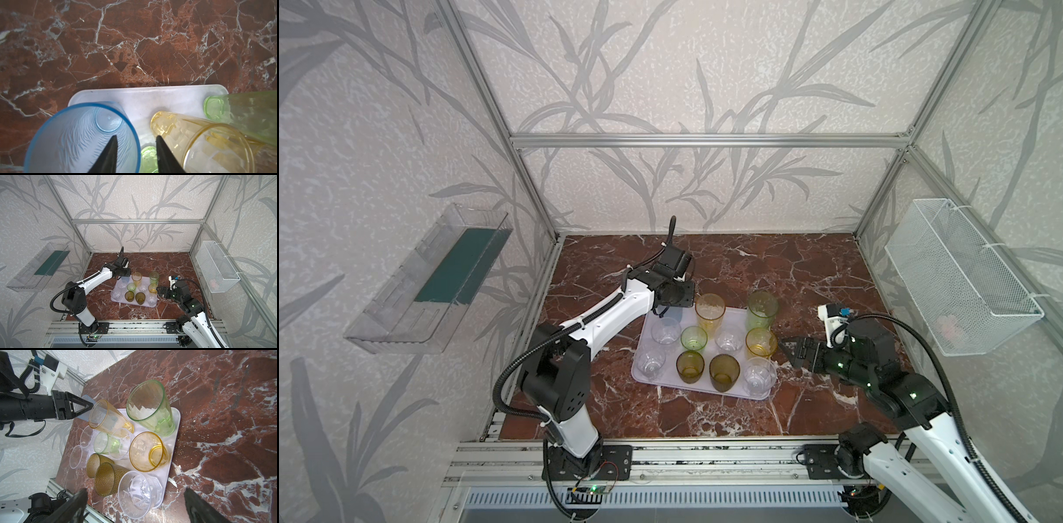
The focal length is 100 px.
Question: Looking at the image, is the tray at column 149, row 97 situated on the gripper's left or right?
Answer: Should be right.

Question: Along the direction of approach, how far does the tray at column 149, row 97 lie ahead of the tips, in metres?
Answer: 0.130 meters from the fingertips.

